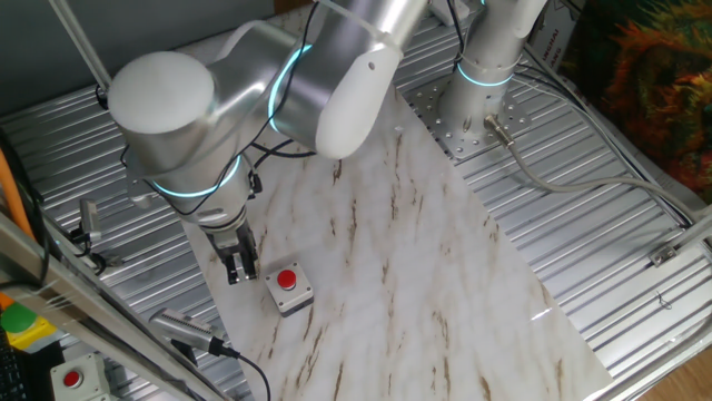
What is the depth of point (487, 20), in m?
0.970
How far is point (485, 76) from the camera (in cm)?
107.1
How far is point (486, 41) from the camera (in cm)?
100.0
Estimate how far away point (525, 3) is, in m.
0.888
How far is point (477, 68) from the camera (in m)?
1.061
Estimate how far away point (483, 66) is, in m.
1.049
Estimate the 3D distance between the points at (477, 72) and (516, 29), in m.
0.134
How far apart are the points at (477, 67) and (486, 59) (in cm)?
3.0
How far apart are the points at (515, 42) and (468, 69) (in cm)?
11.5
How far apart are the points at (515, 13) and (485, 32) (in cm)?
8.5
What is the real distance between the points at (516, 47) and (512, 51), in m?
0.011
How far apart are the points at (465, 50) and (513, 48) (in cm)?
9.8
